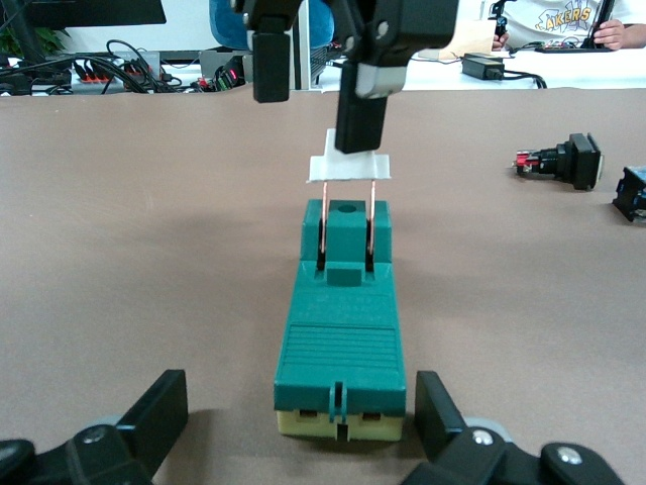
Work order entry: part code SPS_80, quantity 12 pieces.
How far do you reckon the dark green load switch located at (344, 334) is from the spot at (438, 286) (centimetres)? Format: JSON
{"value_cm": 9.2}
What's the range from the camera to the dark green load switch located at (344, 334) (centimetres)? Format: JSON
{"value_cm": 13.9}
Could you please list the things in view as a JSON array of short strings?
["green and cream plastic device", "white piece with two copper-coloured prongs", "black robot grippers", "brown tabletop", "black push-button component with a red part", "black component at the right edge", "cables", "black power adapter", "blue chair", "monitor", "person in a white shirt"]
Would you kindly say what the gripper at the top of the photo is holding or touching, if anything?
A white piece with two copper-coloured prongs
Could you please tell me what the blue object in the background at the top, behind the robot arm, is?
A chair
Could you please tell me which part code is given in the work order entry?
The part code in the work order entry is SPS_80.
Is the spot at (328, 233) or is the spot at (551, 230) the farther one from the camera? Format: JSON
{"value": "spot at (551, 230)"}
